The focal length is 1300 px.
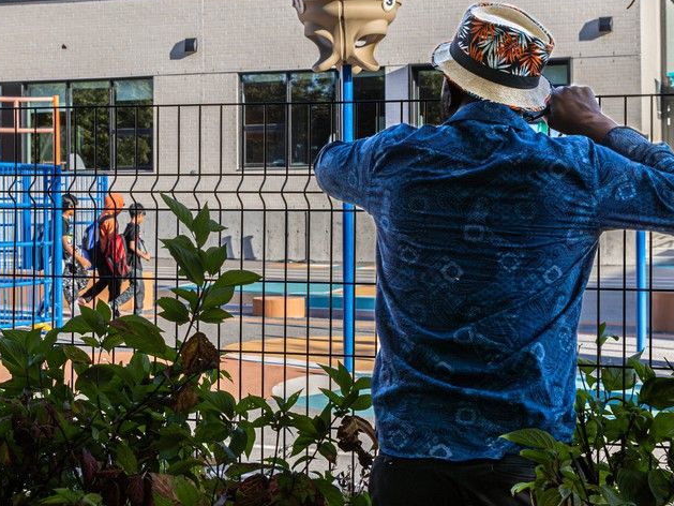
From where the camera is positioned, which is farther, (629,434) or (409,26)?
(409,26)

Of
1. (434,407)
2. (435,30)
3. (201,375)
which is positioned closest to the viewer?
(434,407)

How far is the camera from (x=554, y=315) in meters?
2.58

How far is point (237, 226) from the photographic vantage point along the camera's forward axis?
2504 centimetres

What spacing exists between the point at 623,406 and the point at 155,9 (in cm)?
2885

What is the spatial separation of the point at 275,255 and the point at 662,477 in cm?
2288

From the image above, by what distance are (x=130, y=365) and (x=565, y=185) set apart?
1081 mm

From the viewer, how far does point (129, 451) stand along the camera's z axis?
2.80 meters

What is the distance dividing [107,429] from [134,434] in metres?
0.07

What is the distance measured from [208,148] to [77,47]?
478 centimetres

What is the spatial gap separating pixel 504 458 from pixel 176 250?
87cm

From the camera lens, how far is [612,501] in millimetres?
2322

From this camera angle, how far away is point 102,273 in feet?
37.6

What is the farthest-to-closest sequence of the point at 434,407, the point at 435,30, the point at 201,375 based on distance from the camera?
the point at 435,30, the point at 201,375, the point at 434,407

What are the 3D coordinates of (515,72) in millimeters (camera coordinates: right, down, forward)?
(357, -360, 2636)

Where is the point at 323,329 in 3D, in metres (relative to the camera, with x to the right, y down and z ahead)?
(-0.18, 1.00, 16.86)

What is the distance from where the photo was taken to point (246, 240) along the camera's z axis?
72.5ft

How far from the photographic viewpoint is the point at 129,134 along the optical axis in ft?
96.9

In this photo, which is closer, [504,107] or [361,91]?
[504,107]

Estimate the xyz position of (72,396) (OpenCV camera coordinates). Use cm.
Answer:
(-62, 33, 299)

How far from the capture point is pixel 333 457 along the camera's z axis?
9.42 feet

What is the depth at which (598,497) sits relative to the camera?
2360 millimetres
